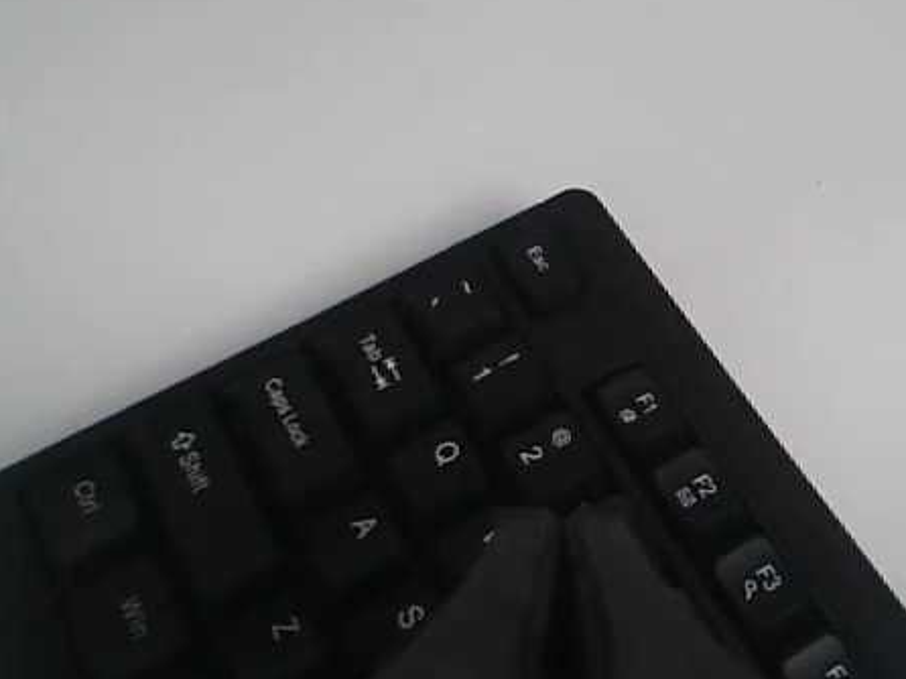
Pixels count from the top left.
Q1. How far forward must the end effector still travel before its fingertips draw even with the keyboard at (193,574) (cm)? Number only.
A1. 4.9

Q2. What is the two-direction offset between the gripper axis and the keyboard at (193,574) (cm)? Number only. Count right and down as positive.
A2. [-6.2, 2.3]

